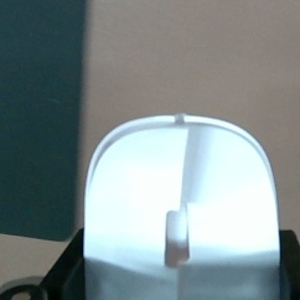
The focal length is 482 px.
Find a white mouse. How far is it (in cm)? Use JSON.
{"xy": [182, 255], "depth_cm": 12.8}
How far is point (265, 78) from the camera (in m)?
0.304
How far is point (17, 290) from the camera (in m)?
0.116
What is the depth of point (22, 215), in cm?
33.4
